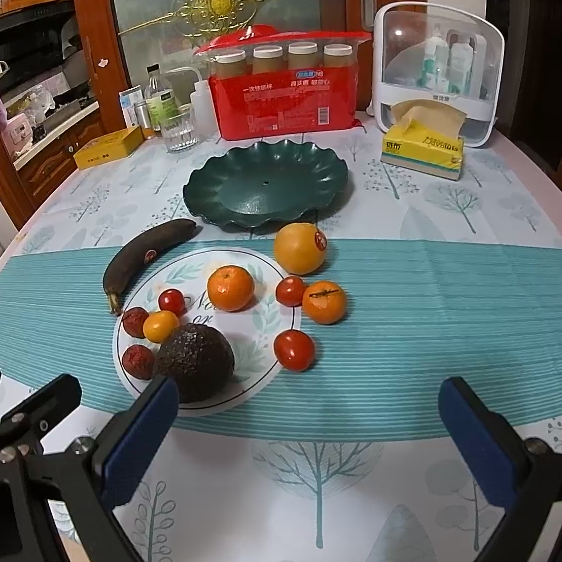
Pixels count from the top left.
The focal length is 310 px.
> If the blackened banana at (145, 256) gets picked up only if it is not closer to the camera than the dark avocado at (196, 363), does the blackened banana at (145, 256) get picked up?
Yes
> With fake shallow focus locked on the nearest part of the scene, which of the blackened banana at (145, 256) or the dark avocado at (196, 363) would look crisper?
The dark avocado
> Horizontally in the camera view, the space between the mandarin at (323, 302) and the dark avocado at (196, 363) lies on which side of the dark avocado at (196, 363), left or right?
Right
